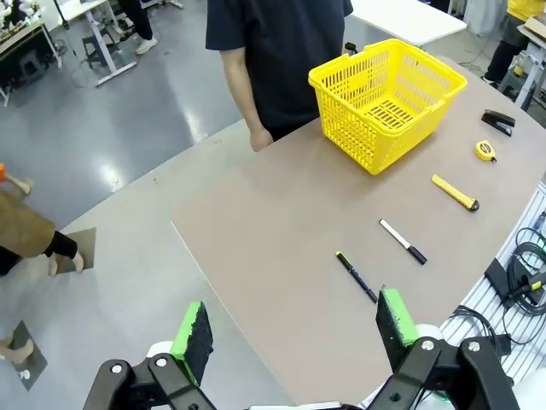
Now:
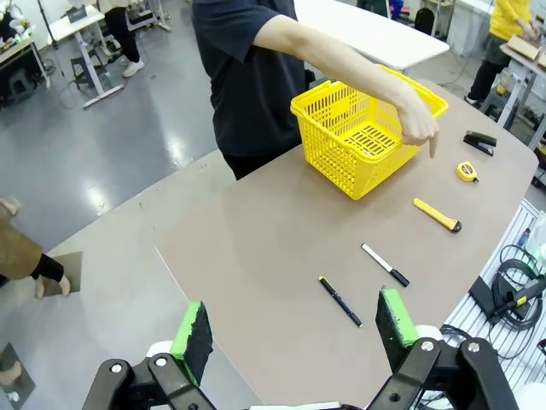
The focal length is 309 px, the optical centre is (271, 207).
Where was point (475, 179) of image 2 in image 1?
[493, 159]
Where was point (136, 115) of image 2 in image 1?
[150, 92]
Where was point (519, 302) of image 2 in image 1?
[533, 287]
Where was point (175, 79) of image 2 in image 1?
[188, 55]
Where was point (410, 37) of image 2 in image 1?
[427, 14]
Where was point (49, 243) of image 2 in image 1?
[62, 221]
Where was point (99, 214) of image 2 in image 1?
[113, 191]
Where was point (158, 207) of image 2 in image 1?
[172, 182]
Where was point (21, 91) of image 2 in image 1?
[33, 72]
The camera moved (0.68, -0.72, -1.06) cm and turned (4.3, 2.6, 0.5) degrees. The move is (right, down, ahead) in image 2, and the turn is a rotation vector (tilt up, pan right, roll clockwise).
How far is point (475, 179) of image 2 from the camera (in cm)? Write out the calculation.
Same point in image 1: (493, 159)
Lens distortion: too large to triangulate
Depth by eye ≈ 76.1 cm
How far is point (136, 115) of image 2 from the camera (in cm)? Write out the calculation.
Same point in image 1: (150, 92)
Lens distortion: too large to triangulate
Depth by eye ≈ 255.7 cm
